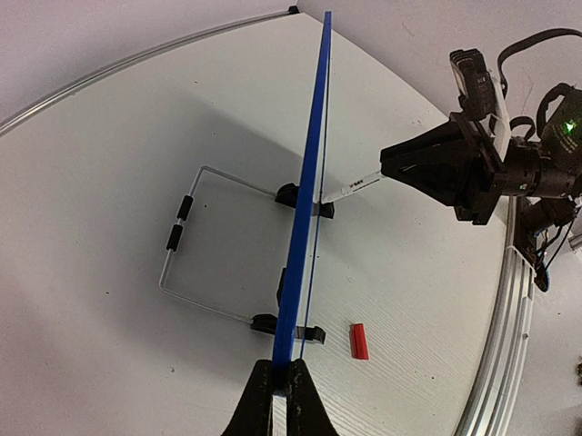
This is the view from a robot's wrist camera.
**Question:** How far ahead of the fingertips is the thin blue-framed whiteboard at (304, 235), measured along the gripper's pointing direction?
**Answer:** Approximately 3.1 cm.

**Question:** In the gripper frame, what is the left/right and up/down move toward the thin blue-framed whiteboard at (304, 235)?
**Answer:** Right: 0.7 cm, then up: 3.3 cm.

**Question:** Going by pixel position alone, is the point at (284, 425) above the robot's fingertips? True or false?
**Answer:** False.

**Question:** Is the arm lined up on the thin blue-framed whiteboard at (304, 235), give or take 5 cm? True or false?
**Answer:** True.

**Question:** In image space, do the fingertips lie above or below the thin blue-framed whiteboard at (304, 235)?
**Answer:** Below.

